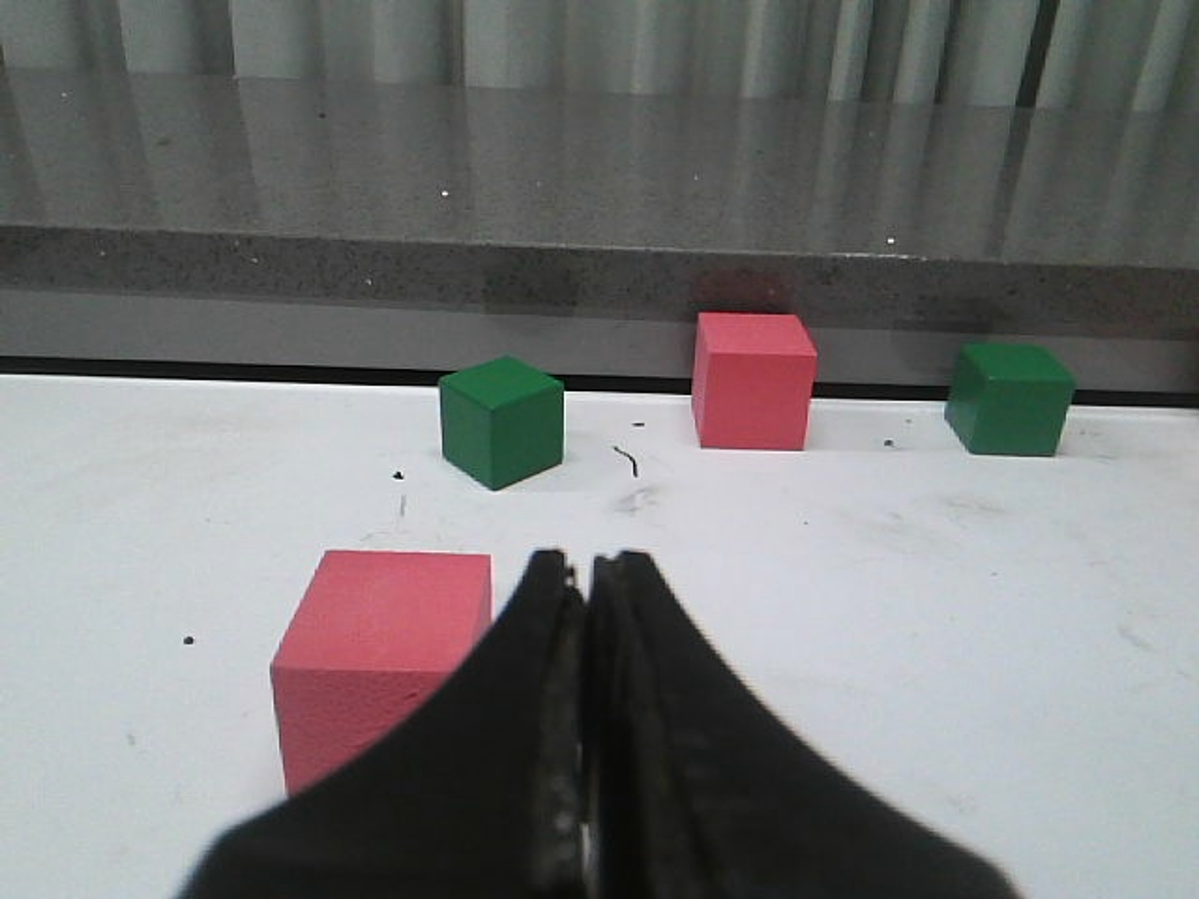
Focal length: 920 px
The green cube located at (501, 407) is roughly 2.5 inches across.
